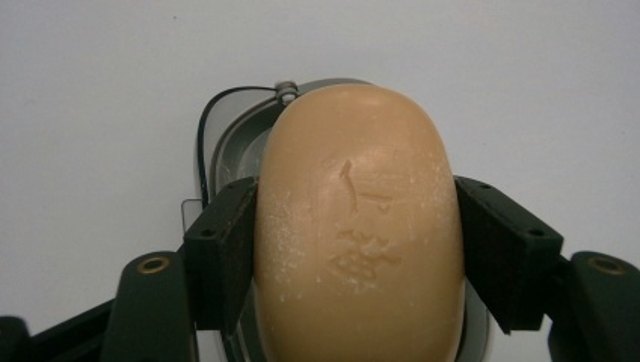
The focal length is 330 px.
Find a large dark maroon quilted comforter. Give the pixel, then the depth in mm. I'd need a view that shows the large dark maroon quilted comforter, and this one doesn't.
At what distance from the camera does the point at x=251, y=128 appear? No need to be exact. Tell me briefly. Its depth is about 138 mm.
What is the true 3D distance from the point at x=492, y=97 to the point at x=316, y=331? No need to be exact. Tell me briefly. I'd say 191 mm.
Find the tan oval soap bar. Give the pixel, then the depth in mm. x=358, y=243, 74 mm
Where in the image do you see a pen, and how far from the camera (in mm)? The camera can't see the pen from here.
